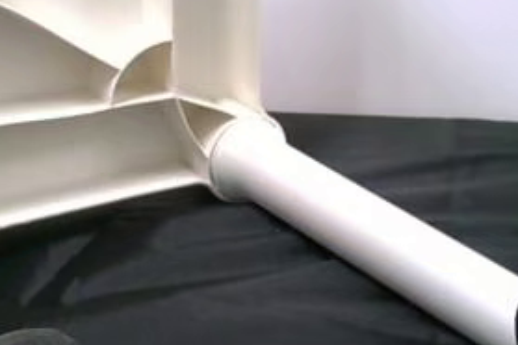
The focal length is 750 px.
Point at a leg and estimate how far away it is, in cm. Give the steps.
Location: (385, 245)
Endpoints: (357, 268), (393, 205)
Span in pixels = sqrt((393 - 357)^2 + (268 - 205)^2) = 73 px
Real span ≈ 3.4 cm
Depth = focal length * real span / span in pixels = 750 * 3.4 / 73 = 34.9 cm
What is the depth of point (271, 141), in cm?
41.7
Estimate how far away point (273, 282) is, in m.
0.35
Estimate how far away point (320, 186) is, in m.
0.38
